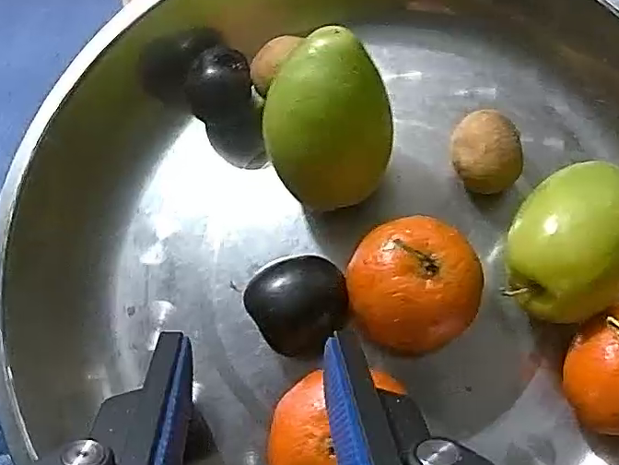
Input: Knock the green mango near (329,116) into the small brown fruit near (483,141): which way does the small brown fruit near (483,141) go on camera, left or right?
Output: right
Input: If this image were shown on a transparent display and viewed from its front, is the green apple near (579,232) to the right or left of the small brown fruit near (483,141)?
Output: right
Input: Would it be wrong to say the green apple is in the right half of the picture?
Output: no
